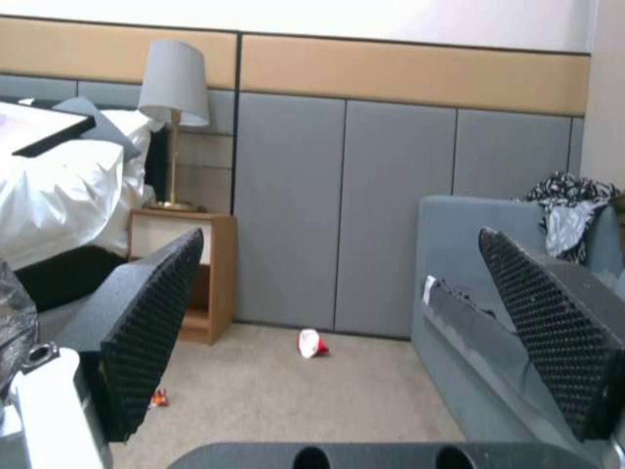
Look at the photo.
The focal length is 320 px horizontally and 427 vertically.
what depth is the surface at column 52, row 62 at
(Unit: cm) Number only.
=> 162.4
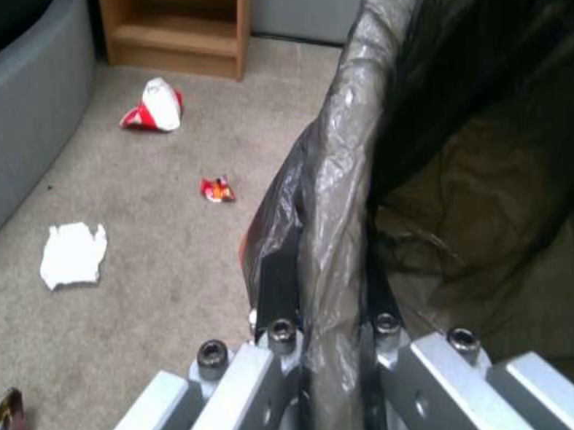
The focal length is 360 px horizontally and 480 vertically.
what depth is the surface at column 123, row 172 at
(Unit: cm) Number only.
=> 74.7
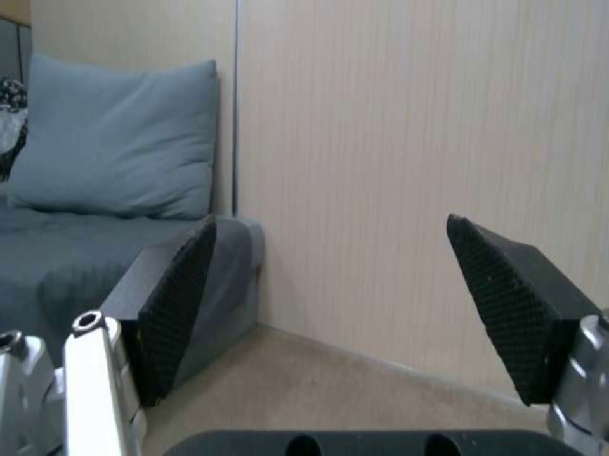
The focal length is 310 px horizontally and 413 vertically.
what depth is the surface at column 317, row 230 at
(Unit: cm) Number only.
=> 94.6
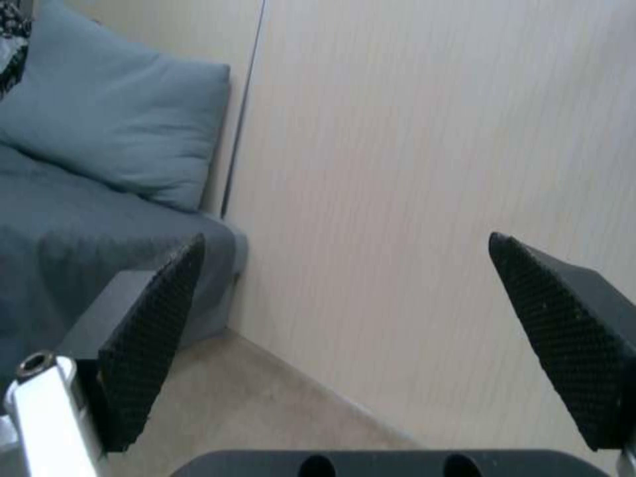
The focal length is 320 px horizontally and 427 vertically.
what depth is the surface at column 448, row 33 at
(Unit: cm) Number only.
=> 86.8
